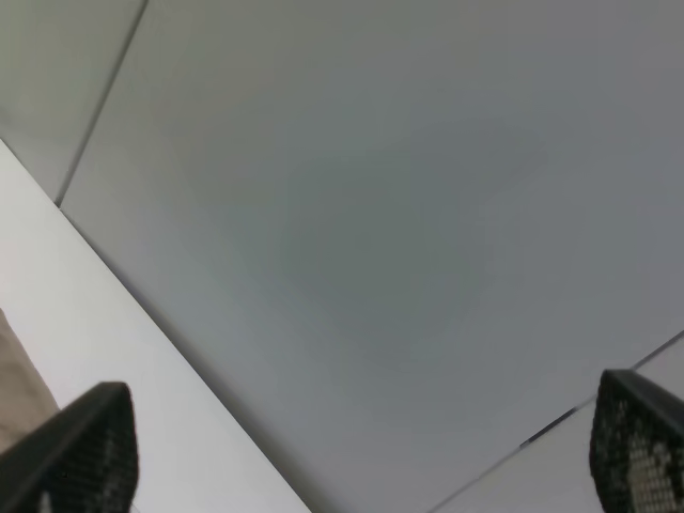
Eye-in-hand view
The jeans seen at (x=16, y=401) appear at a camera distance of 413 millimetres.
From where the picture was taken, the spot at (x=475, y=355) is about 401 millimetres away.
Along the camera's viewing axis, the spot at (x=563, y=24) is 320 millimetres out.
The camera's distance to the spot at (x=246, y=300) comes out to 505 millimetres.
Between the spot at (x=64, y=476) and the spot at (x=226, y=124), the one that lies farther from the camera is the spot at (x=226, y=124).
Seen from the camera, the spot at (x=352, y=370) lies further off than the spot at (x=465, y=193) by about 91 millimetres.
